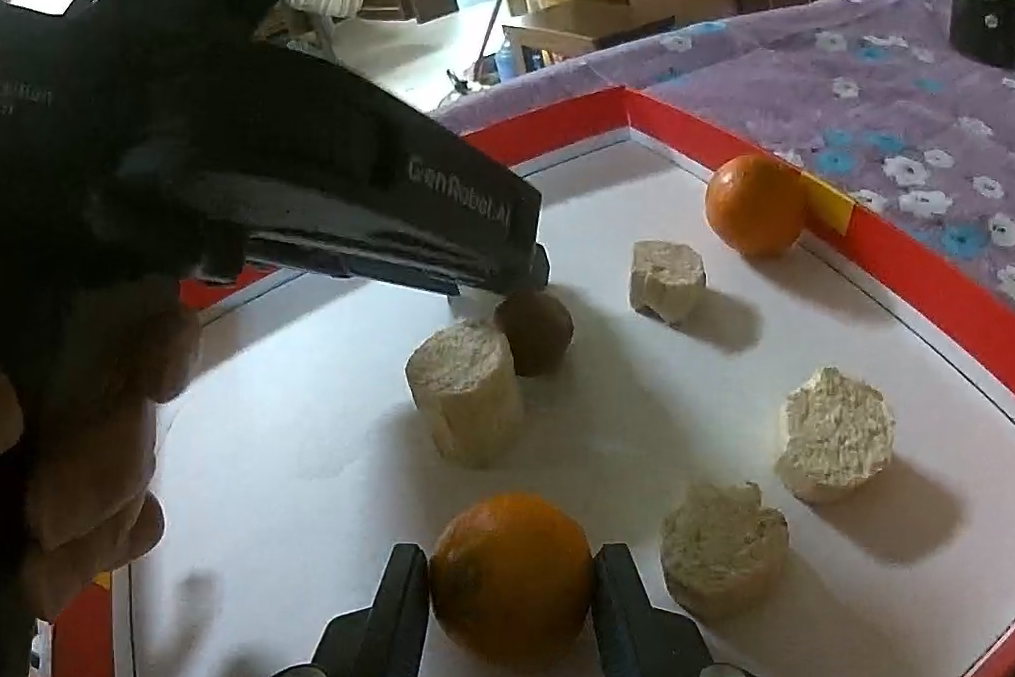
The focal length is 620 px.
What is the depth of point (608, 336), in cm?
18.3
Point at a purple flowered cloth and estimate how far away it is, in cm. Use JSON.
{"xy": [1002, 169], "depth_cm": 21.2}
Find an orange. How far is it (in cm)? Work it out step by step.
Location: (513, 566)
Edges: (475, 653), (550, 503)
Size in pixels = √((550 − 475)² + (653 − 503)²) = 168 px
Physical size ≈ 3.2 cm
Distance from the camera = focal length × physical size / size in pixels = 620 × 3.2 / 168 = 11.8 cm
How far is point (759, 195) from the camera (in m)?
0.177
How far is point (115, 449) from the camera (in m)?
0.090
